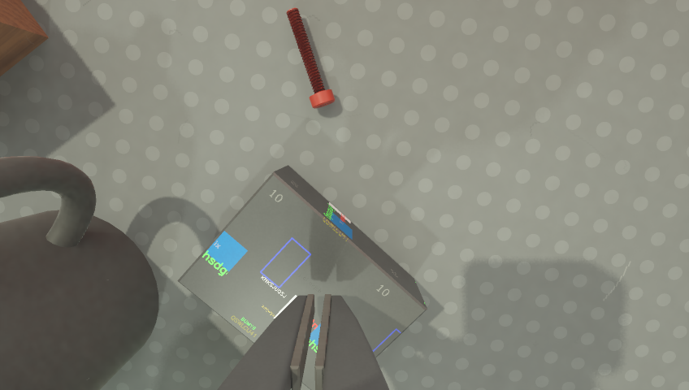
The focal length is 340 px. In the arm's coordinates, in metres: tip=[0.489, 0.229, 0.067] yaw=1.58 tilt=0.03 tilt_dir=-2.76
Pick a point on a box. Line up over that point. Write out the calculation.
Box: pixel (301, 260)
Spot straight below the gripper: (322, 289)
Error right in the picture ≈ -0.007 m
Error up in the picture ≈ 0.011 m
Picture right, in the arm's axes = (cos(yaw), sin(yaw)) = (cos(1.58), sin(1.58)) = (-0.009, 1.000)
Picture up, in the arm's axes = (-sin(yaw), cos(yaw)) = (-1.000, -0.009)
Move = error right × picture right + error up × picture up = -0.007 × (-0.009, 1.000) + 0.011 × (-1.000, -0.009) = (-0.011, -0.007) m
New position = tip + move = (0.489, 0.229) + (-0.011, -0.007) = (0.478, 0.222) m
Distance to move = √((-0.011)² + (-0.007)²) = 0.013 m
Lined up before moving (within 0.02 m)? 0.013 < 0.02, so yes
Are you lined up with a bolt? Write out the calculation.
Bolt: pixel (309, 62)
Spot straight below the gripper: (322, 289)
Error right in the picture ≈ -0.004 m
Error up in the picture ≈ 0.082 m
Picture right, in the arm's axes = (cos(yaw), sin(yaw)) = (cos(1.58), sin(1.58)) = (-0.009, 1.000)
Picture up, in the arm's axes = (-sin(yaw), cos(yaw)) = (-1.000, -0.009)
Move = error right × picture right + error up × picture up = -0.004 × (-0.009, 1.000) + 0.082 × (-1.000, -0.009) = (-0.082, -0.005) m
New position = tip + move = (0.489, 0.229) + (-0.082, -0.005) = (0.407, 0.224) m
Distance to move = √((-0.082)² + (-0.005)²) = 0.082 m
Lined up (within 0.02 m)? 0.082 ≥ 0.02, so no
